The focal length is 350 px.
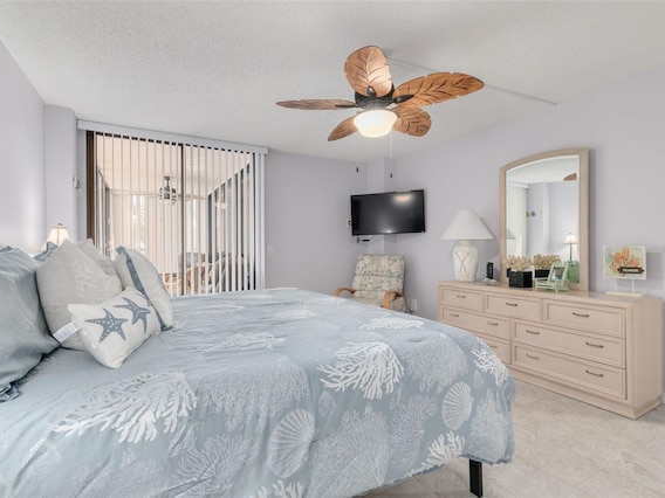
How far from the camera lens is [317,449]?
1197 millimetres

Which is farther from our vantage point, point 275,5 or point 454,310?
point 454,310

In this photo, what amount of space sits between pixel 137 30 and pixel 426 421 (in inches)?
104

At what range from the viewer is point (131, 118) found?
3.42 metres

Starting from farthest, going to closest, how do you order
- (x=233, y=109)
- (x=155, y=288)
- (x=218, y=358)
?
1. (x=233, y=109)
2. (x=155, y=288)
3. (x=218, y=358)

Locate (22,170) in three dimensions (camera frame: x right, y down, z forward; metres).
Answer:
(-2.29, -0.58, 2.46)

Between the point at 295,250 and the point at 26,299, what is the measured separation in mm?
3730

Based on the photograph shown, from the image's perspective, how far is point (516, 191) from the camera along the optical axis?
3.63m

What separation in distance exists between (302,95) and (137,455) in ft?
9.20

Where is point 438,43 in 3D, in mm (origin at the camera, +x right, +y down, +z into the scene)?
(681, -1331, 2275)

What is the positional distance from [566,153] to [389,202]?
218cm

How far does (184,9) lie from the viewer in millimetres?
1888

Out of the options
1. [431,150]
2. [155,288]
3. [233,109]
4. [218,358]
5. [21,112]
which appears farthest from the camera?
[431,150]

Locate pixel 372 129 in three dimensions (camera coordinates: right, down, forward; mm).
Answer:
(259, -783, 2273)

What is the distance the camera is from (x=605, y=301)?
8.40 ft

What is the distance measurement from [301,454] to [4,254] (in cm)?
149

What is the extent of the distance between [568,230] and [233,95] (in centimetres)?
319

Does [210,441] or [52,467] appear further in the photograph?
[210,441]

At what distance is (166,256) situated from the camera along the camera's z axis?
13.3ft

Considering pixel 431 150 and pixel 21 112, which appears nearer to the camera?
pixel 21 112

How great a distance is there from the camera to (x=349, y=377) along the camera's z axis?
1.28 metres

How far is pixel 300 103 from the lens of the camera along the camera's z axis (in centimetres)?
223

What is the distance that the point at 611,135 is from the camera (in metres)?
2.96
